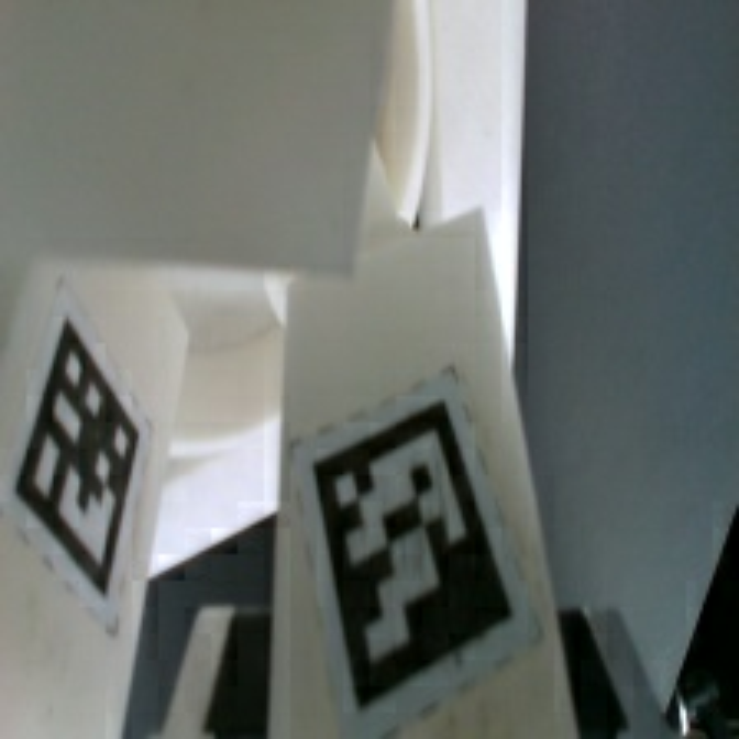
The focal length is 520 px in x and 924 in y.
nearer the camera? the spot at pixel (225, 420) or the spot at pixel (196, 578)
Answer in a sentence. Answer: It looks like the spot at pixel (225, 420) is nearer.
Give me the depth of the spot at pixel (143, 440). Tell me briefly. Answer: 105 millimetres, roughly.
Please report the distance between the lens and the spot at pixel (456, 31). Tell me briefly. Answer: 109 millimetres or so.
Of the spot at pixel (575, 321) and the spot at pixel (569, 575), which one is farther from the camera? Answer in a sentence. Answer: The spot at pixel (569, 575) is farther.
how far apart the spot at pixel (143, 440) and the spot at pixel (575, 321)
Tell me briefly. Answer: Roughly 158 millimetres in a straight line.
